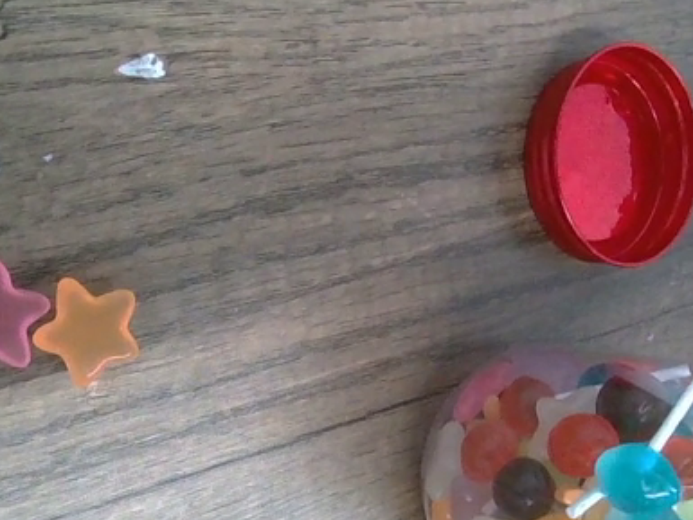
Seen from the camera, pixel <224, 364> lies at a depth of 6.5 inches.
Seen from the camera, pixel <319, 378> lies at a depth of 7.0 inches.
Seen from the camera, pixel <618, 177> lies at a depth of 9.2 inches.
Seen from the camera, pixel <472, 233> lies at a depth of 8.0 inches.
Seen from the camera, pixel <580, 42> lies at a depth of 8.8 inches.
